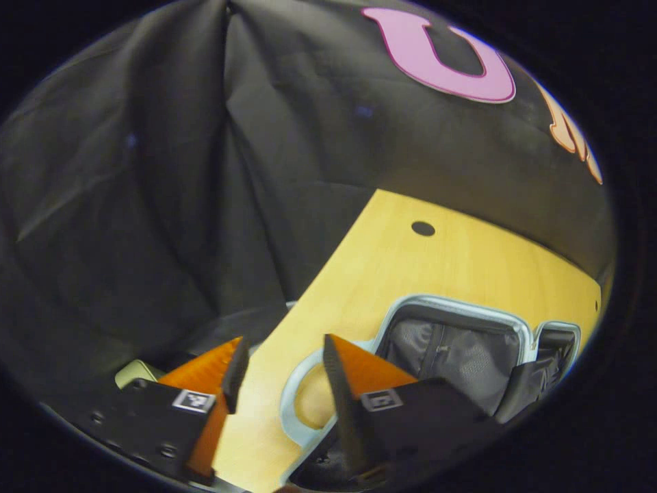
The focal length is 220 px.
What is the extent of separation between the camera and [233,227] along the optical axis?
19.46 inches

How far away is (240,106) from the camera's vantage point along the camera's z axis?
382 mm

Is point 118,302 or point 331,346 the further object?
point 118,302

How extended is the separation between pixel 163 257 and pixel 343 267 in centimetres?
38.1

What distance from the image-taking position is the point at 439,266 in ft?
1.087

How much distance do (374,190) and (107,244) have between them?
598mm

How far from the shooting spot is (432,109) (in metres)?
0.294

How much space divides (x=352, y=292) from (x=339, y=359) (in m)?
0.173

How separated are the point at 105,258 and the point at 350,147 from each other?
581 mm

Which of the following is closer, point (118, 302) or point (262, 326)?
point (118, 302)

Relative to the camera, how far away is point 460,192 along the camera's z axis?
0.401 m

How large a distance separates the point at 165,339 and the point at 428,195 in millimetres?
774

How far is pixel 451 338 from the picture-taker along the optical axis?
0.663 feet

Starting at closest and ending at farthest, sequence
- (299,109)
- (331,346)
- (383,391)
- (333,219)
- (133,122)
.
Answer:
(383,391), (331,346), (133,122), (299,109), (333,219)

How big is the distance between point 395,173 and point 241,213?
1.235ft

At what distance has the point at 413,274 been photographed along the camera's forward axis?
1.030 feet

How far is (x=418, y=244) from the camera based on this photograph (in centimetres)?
37.1

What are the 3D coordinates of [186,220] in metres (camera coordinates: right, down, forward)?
(-0.306, -0.068, 0.401)

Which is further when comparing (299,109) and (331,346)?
(299,109)

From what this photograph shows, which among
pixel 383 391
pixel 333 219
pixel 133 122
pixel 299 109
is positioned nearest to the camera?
pixel 383 391

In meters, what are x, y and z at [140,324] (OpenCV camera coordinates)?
(-0.434, 0.215, 0.344)

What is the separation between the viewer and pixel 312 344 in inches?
8.37

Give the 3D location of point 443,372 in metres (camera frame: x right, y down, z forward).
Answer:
(0.131, 0.147, 0.173)
